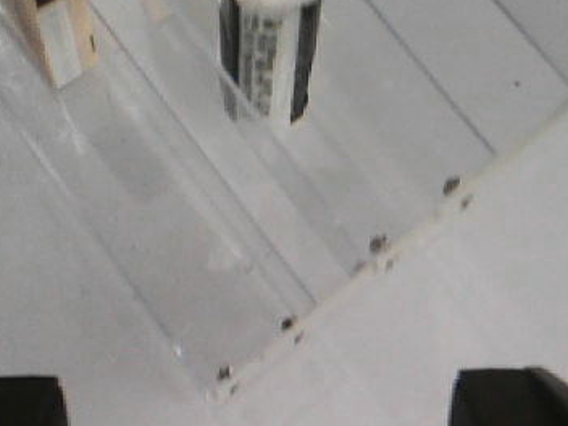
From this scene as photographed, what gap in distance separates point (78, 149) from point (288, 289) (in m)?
0.11

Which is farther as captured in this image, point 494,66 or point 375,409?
point 494,66

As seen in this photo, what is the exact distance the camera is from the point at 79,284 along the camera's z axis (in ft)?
1.04

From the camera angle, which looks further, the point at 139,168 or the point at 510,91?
the point at 510,91

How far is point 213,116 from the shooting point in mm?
346

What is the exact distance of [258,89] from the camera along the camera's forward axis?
235 mm

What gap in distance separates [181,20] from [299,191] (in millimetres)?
95

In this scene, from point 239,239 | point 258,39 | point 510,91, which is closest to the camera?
point 258,39

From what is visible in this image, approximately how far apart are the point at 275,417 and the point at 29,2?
179mm

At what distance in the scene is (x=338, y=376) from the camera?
1.053 feet

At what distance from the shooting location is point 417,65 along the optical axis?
366 millimetres

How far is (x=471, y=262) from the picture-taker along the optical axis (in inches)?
13.48

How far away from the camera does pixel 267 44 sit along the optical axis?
210mm

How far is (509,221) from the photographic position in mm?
350

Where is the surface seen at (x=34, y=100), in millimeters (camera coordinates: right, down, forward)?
(-107, -48, 336)

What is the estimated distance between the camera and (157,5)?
14.03 inches

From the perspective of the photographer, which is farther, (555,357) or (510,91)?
(510,91)

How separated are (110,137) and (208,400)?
0.12 metres

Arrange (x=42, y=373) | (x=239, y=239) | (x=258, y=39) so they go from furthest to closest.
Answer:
(x=239, y=239) > (x=42, y=373) > (x=258, y=39)

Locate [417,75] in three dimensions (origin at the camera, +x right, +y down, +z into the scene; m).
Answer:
(0.060, -0.062, 0.365)

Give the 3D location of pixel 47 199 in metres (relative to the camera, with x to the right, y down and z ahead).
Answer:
(-0.098, -0.006, 0.325)

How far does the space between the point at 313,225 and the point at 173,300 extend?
67 mm
